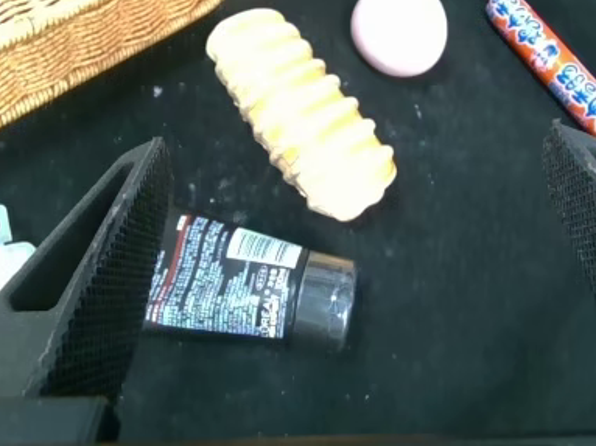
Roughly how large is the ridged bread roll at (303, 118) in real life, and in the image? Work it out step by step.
True size ≈ 14.4 cm
Edge pixels: (226, 20), (371, 204)
Size in pixels = √((371 − 226)² + (204 − 20)²) = 234 px
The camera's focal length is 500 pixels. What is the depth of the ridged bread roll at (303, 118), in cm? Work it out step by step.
Depth = focal length × true size ÷ size in pixels = 500 × 14.4 ÷ 234 = 30.8 cm
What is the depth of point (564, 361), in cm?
31.1
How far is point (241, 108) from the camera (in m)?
0.305
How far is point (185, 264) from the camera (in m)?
0.257
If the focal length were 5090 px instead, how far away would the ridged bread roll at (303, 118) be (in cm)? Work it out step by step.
Depth = focal length × true size ÷ size in pixels = 5090 × 14.4 ÷ 234 = 313.2 cm
